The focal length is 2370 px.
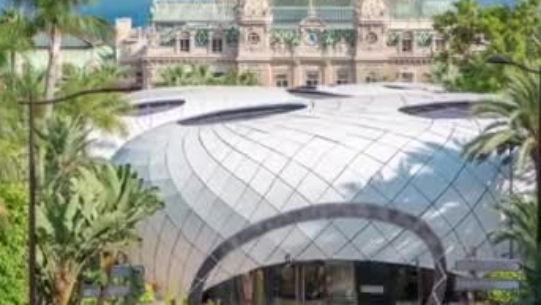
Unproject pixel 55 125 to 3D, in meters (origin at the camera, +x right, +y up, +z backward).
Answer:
(-6.03, 0.75, -66.66)

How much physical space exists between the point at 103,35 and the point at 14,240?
1187 inches

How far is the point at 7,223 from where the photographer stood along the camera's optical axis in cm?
4727

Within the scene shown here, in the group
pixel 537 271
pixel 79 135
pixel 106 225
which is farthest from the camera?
pixel 79 135

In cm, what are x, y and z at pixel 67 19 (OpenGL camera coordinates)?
(-658, 428, -7656)

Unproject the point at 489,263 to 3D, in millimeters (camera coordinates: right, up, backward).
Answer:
(4332, -2182, -46722)

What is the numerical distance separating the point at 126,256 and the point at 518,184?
43.7 feet

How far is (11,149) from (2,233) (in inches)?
185

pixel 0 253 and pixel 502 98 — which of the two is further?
pixel 502 98

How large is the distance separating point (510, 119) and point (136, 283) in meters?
17.5

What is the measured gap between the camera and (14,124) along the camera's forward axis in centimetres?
5848

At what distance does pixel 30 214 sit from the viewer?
41496mm

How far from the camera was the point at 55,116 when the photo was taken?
69.5m

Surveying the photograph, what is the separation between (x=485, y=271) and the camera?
155 ft

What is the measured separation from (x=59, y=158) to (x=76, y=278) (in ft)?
38.9

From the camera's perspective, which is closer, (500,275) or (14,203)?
(14,203)

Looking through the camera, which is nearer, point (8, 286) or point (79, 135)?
point (8, 286)

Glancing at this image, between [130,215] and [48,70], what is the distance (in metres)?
17.3

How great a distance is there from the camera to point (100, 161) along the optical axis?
2678 inches

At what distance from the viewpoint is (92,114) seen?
248ft

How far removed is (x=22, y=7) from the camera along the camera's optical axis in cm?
7677

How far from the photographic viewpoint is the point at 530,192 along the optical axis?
250ft

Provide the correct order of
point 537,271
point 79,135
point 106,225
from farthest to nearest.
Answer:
point 79,135, point 106,225, point 537,271
